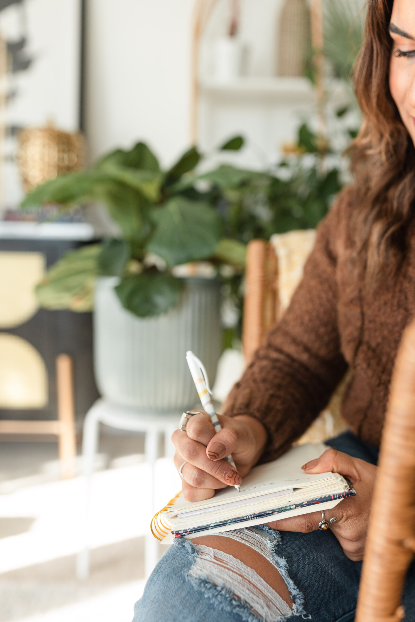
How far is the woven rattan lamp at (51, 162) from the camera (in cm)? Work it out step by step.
Endpoints: (16, 158), (84, 158)
Physical span ≈ 23.9 cm
Span in pixels = 84 - 16 = 68 px
Focal length ≈ 510 px
Depth = focal length × physical span / span in pixels = 510 × 23.9 / 68 = 179.2 cm
